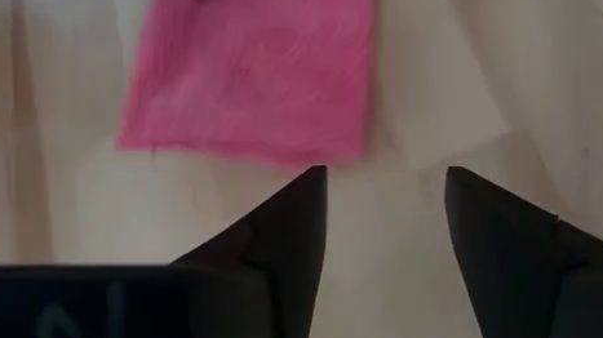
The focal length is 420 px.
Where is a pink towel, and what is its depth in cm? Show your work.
Position in the image: (248, 83)
Opposite edges: (152, 11), (371, 26)
Size in the image = √((371 - 152)² + (26 - 11)²) = 220 px
True size ≈ 9.1 cm
Distance from the camera = focal length × true size / size in the image = 420 × 9.1 / 220 = 17.4 cm
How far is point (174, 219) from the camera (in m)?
0.202
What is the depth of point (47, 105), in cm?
25.5
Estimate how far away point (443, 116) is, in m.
0.170
